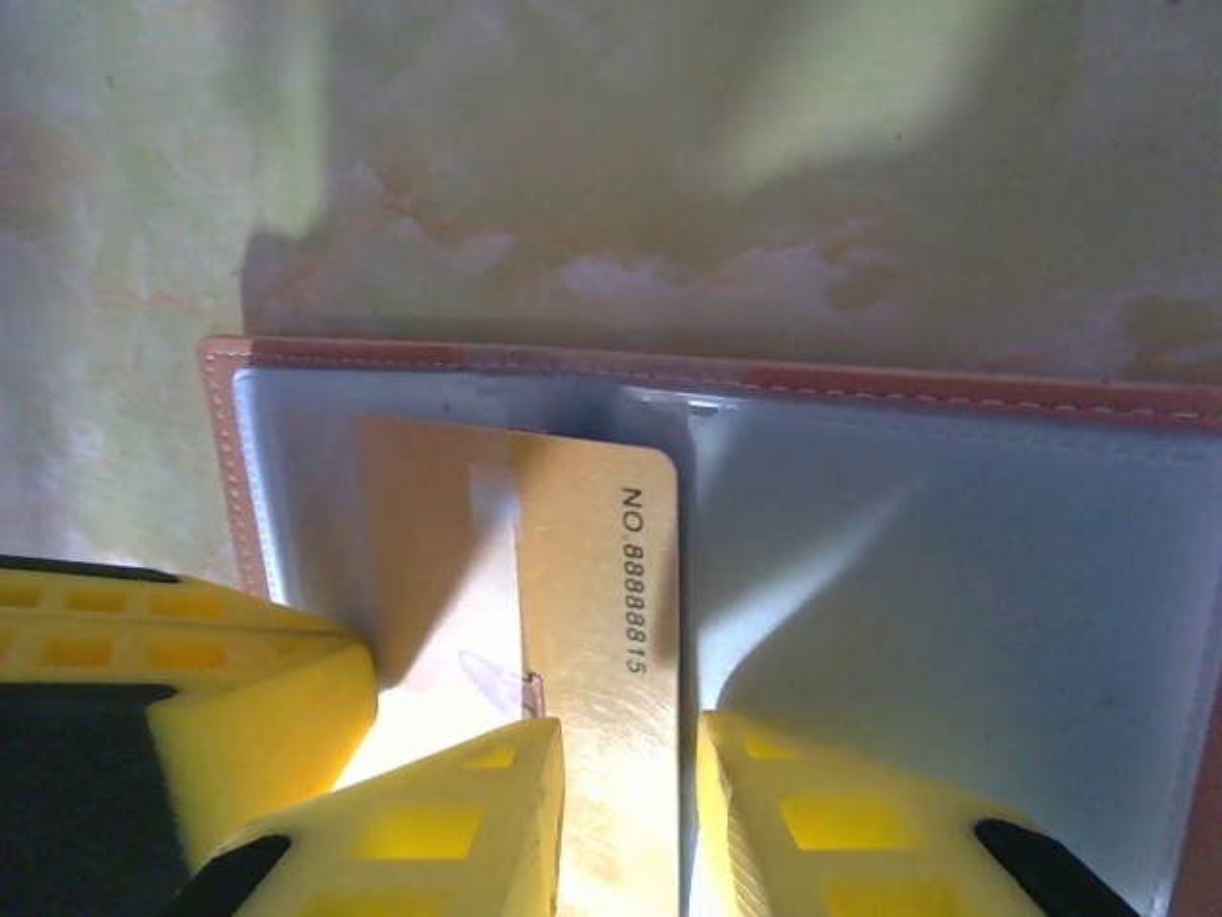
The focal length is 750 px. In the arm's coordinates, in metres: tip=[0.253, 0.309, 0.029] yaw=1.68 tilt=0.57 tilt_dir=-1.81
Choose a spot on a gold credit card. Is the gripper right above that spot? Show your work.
Gold credit card: at (602, 554)
Where the gripper would land: (669, 708)
Error right in the image: about -0.009 m
Error up in the image: about 0.022 m
Image right, in the arm's axes = (cos(yaw), sin(yaw)) = (cos(1.68), sin(1.68)) = (-0.109, 0.994)
Image up, in the arm's axes = (-sin(yaw), cos(yaw)) = (-0.994, -0.109)
Move = error right * image right + error up * image up = -0.009 * (-0.109, 0.994) + 0.022 * (-0.994, -0.109) = (-0.021, -0.011) m
New position = tip + move = (0.253, 0.309) + (-0.021, -0.011) = (0.232, 0.298) m
Length of the move = sqrt((-0.021)^2 + (-0.011)^2) = 0.024 m
Lined up (within 0.02 m)? 0.024 >= 0.02, so no
